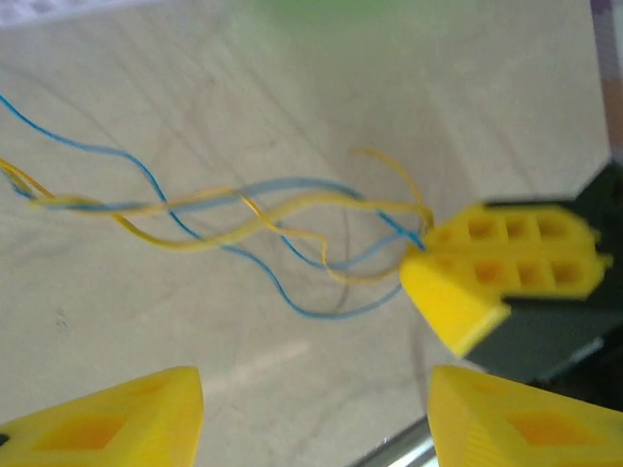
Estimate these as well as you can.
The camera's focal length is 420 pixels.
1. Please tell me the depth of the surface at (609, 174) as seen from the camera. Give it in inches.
6.6 inches or so.
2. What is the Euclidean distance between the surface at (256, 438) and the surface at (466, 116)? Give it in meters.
Somewhere around 0.310 meters.
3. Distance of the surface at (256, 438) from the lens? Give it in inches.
Depth: 10.7 inches.
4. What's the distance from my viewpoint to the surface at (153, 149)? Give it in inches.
The depth is 9.4 inches.
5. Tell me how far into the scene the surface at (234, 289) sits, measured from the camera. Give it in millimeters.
Estimated at 263 millimeters.
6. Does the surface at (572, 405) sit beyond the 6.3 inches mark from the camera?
No.
